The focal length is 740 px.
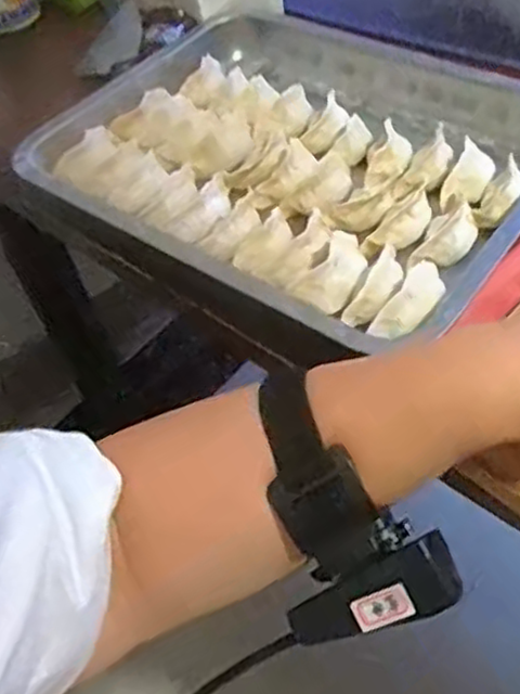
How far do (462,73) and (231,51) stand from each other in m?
0.216

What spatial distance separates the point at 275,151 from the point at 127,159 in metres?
0.110

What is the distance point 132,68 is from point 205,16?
0.094 m

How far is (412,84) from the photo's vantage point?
582 millimetres

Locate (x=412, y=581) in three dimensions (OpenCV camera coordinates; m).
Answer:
(0.064, 0.094, 0.322)

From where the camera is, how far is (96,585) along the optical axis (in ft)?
0.981

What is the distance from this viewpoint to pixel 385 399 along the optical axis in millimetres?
309

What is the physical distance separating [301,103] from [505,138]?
162mm

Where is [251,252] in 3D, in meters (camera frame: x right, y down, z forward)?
(-0.004, -0.063, 0.473)

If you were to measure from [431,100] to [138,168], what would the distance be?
0.243 metres

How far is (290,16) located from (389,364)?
471 mm

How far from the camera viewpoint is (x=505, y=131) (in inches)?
21.28

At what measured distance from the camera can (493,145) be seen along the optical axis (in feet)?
1.750

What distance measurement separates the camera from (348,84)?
62.7 centimetres

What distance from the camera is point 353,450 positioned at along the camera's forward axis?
30.9 centimetres

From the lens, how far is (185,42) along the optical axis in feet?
2.073

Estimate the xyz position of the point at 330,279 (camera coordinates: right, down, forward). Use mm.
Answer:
(44, -43, 448)

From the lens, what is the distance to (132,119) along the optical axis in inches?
23.34
